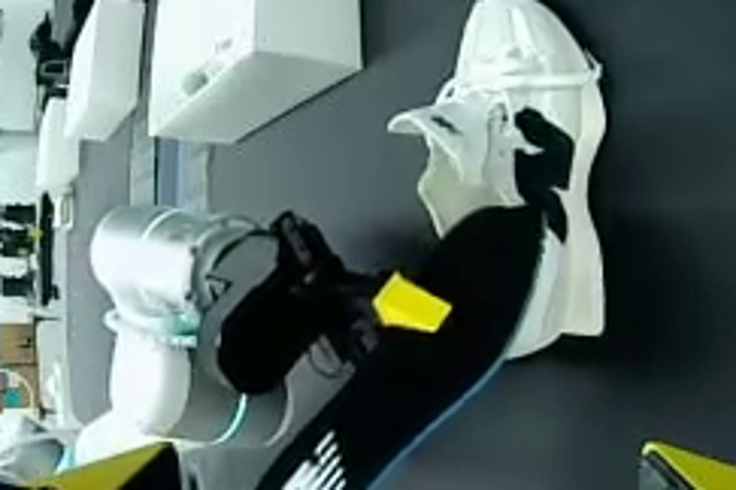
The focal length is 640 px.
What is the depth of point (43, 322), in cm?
393.3
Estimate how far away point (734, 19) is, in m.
0.38
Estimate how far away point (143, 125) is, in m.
1.49
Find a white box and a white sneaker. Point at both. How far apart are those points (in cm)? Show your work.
White box: pixel (255, 31), depth ~ 62.1 cm
White sneaker: pixel (510, 128), depth ~ 43.7 cm
Gap in the image plane ~ 26.5 cm
Depth gap = 62.1 - 43.7 = 18.4 cm
Total distance = sqrt(gap in the image plane**2 + depth gap**2) = sqrt(26.5**2 + 18.4**2) = 32.3 cm
